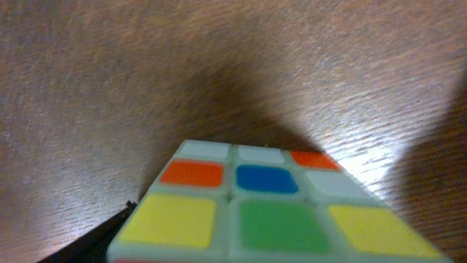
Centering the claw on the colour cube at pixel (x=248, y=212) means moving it 0.2 inches to the right and 1.3 inches up.
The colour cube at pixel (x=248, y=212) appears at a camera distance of 2.0 inches.
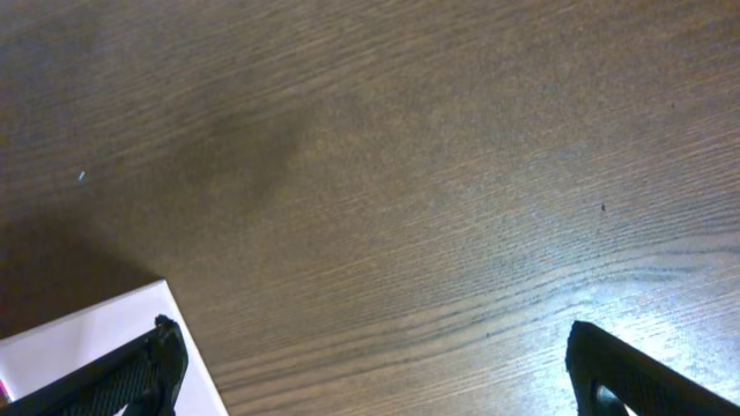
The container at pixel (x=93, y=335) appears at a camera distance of 9.0 inches.
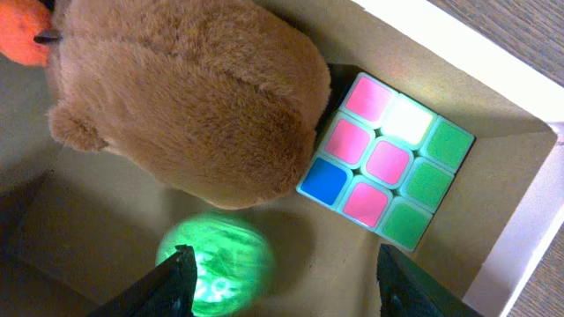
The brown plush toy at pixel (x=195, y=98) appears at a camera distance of 2.9 inches.
